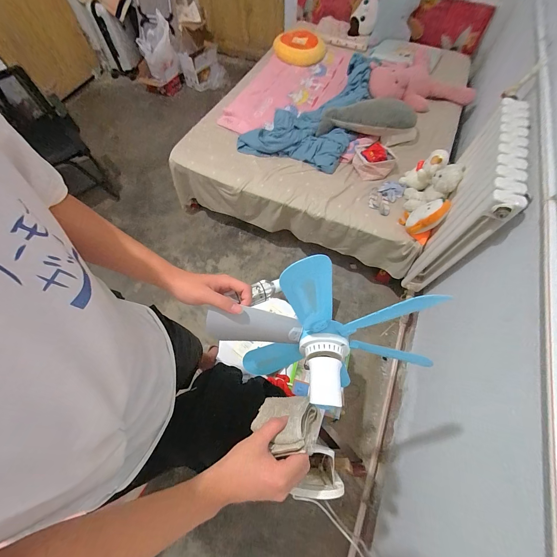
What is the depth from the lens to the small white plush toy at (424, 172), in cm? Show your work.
Edges: (407, 187), (445, 150)
True size across the view ≈ 26.3 cm
Size in pixels = √((445 − 407)² + (187 − 150)²) = 53 px
Focal length ≈ 250 px
Depth = focal length × true size ÷ size in pixels = 250 × 26.3 ÷ 53 = 124.1 cm
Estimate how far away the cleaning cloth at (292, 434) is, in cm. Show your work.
Edges: (251, 427), (321, 427)
True size across the view ≈ 11.0 cm
Size in pixels = 321 − 251 = 70 px
Depth = focal length × true size ÷ size in pixels = 250 × 11.0 ÷ 70 = 39.3 cm
